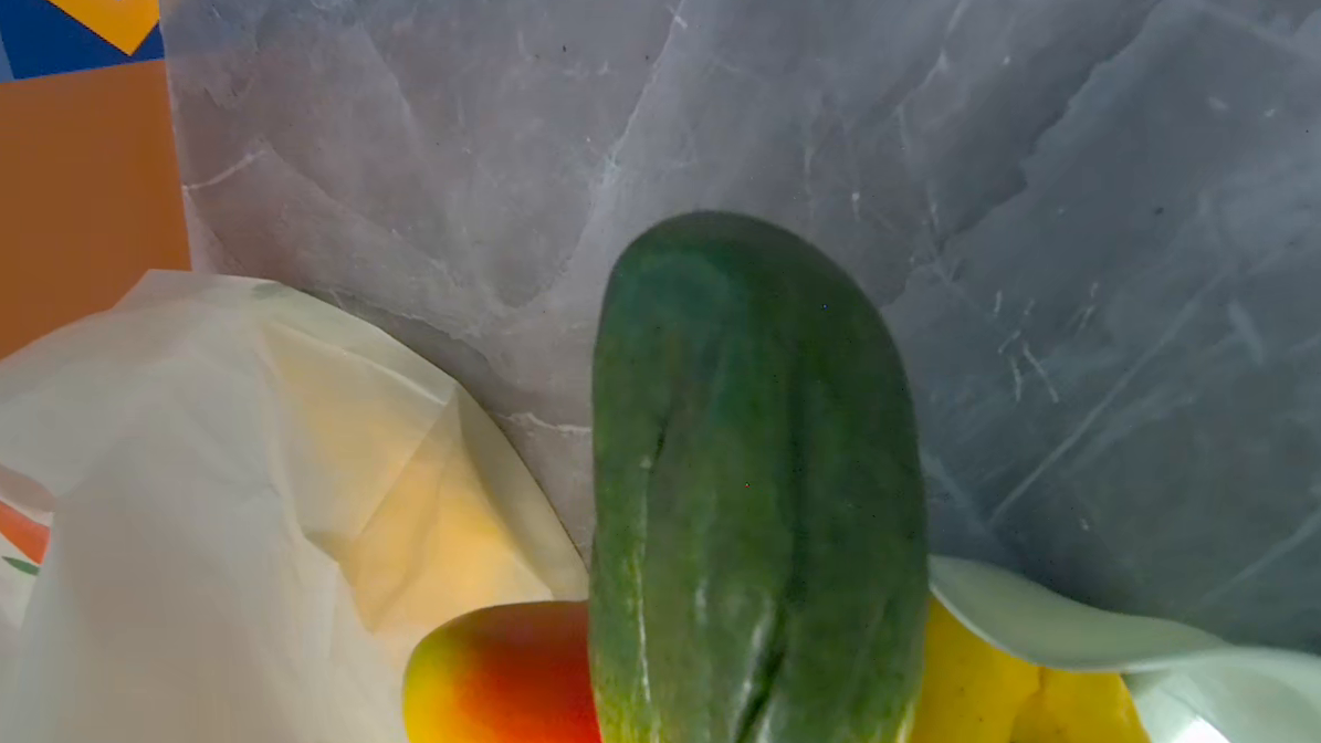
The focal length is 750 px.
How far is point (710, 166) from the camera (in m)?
0.184
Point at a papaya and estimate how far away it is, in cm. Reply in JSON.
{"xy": [762, 503], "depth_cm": 8.4}
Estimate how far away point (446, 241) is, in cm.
26.9
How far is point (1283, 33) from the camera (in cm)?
11.0
